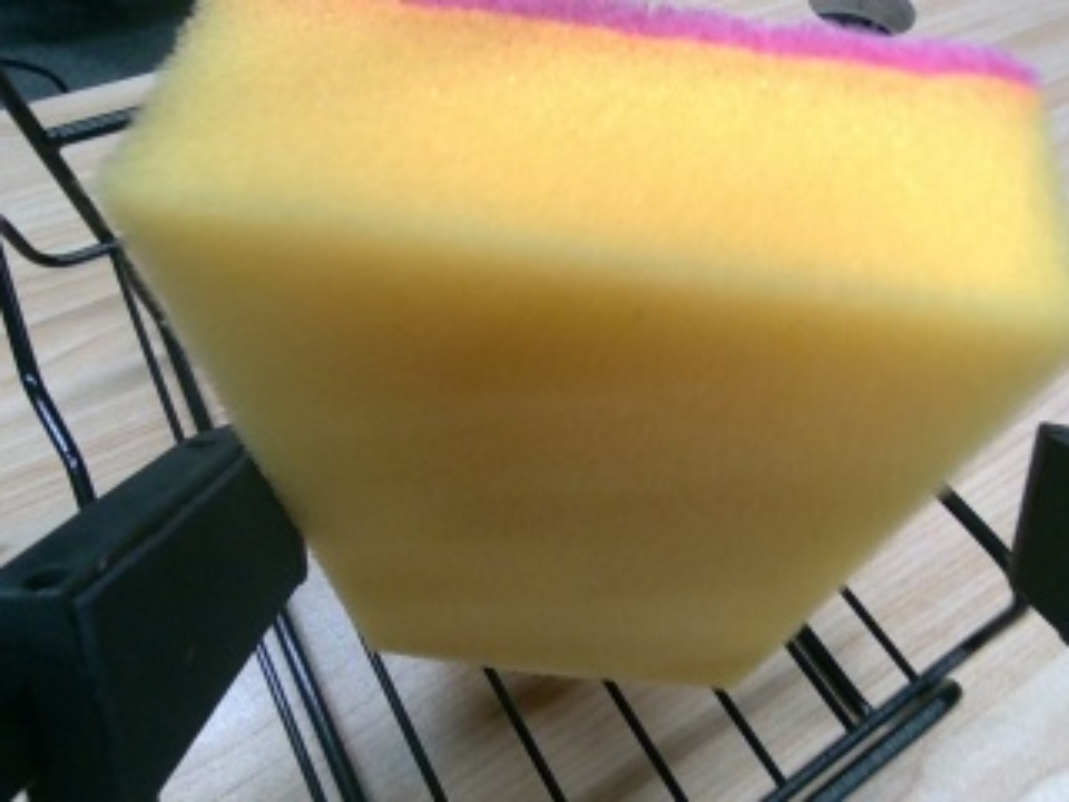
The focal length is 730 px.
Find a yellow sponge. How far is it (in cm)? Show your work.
Pixel: (609, 352)
Opposite edges: (173, 313), (1053, 368)
Span in pixels = sqrt((1053 - 173)^2 + (368 - 313)^2) = 882 px
Actual span: about 6.5 cm
Depth = focal length * actual span / span in pixels = 730 * 6.5 / 882 = 5.4 cm
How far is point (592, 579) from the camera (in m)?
0.083
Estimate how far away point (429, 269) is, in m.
0.049
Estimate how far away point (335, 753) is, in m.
0.157
